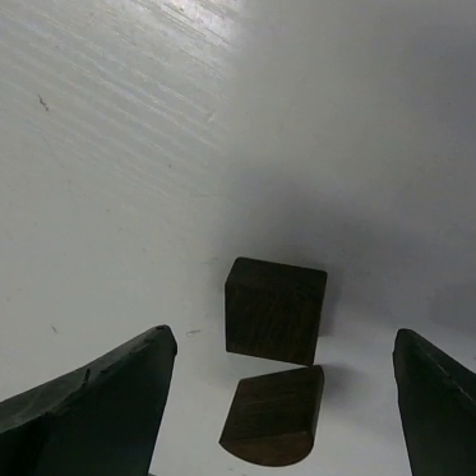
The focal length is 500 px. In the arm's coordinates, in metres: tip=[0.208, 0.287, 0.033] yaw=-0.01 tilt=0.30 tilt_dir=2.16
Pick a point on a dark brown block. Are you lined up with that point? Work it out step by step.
Dark brown block: at (273, 300)
Going straight down, the gripper lands at: (287, 323)
Offset right in the image ~ -0.004 m
Offset up in the image ~ 0.009 m
Image right, in the arm's axes = (cos(yaw), sin(yaw)) = (cos(-0.01), sin(-0.01)) = (1.000, -0.010)
Image up, in the arm's axes = (-sin(yaw), cos(yaw)) = (0.010, 1.000)
Move = offset right * image right + offset up * image up = -0.004 * (1.000, -0.010) + 0.009 * (0.010, 1.000) = (-0.004, 0.009) m
Goal = tip + move = (0.208, 0.287) + (-0.004, 0.009) = (0.204, 0.296) m
Distance to move = sqrt((-0.004)**2 + 0.009**2) = 0.010 m
Lined up (within 0.02 m)? 0.010 < 0.02, so yes
